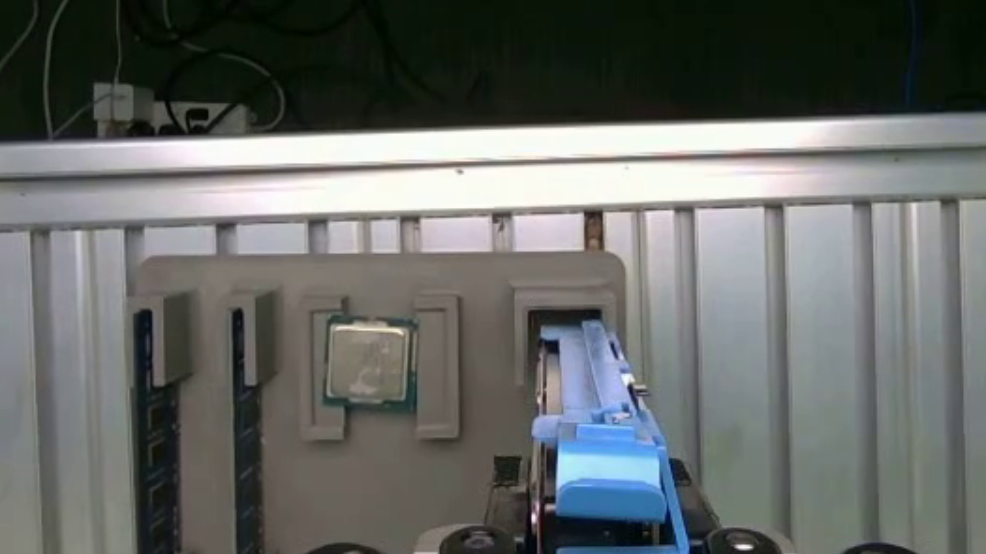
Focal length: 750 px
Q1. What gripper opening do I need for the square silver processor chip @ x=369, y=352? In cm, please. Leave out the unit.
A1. 3.4

